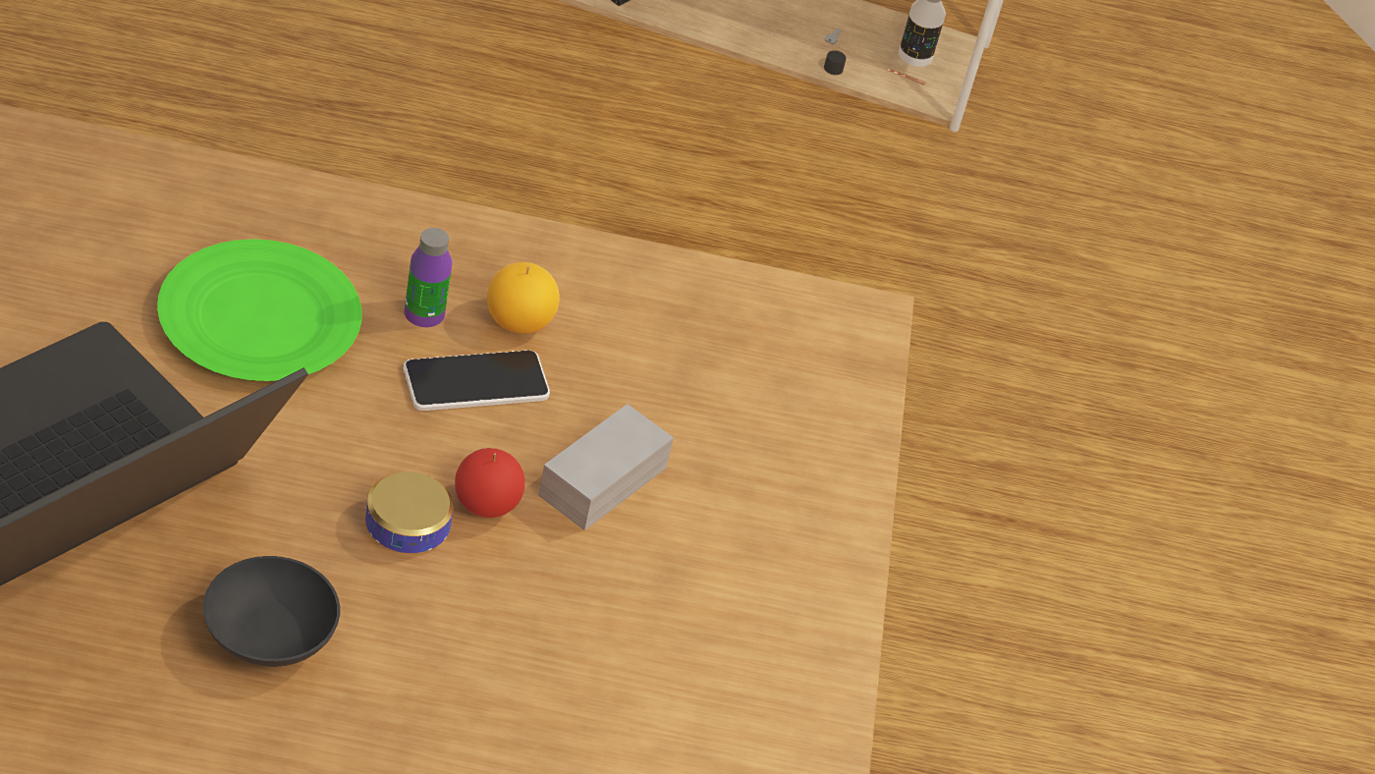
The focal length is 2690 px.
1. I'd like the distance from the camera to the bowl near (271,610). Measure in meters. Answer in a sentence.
The range from the camera to the bowl near (271,610) is 2.58 meters.
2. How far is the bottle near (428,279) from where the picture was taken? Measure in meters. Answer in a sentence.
The z-distance from the camera to the bottle near (428,279) is 2.84 meters.
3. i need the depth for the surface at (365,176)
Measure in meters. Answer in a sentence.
The depth of the surface at (365,176) is 4.00 meters.
